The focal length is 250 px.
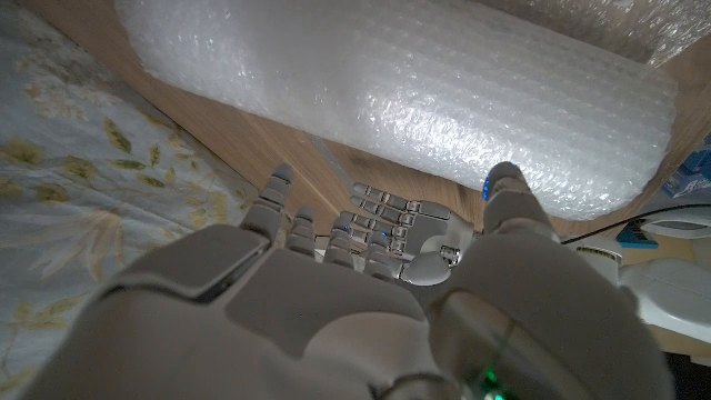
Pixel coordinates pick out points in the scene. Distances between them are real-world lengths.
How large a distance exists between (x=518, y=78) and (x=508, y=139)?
1.54 inches

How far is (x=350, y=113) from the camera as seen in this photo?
7.59 inches

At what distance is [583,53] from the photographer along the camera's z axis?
0.187 m

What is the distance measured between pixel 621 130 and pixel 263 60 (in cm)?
26.8

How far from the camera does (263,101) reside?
0.197 m

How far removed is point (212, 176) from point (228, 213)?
0.077 m

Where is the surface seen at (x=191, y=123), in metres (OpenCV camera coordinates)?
(-0.311, -0.145, 0.457)

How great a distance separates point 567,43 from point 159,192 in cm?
56.0

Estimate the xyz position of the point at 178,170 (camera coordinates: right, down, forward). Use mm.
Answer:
(-331, -64, 451)

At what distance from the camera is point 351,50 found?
0.169 metres

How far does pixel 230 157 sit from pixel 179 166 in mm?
97

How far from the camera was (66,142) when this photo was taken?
0.341m

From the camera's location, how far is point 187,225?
446 mm

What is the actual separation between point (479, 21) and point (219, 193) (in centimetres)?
50.9

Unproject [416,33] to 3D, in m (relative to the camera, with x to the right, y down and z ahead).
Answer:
(0.038, -0.110, 0.168)

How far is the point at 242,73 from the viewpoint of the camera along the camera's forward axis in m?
0.182

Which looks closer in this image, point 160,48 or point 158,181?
point 160,48

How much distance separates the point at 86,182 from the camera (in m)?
0.351

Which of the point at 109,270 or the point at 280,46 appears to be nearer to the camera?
the point at 280,46

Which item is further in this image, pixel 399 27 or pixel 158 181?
pixel 158 181

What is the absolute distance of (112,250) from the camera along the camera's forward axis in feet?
1.184
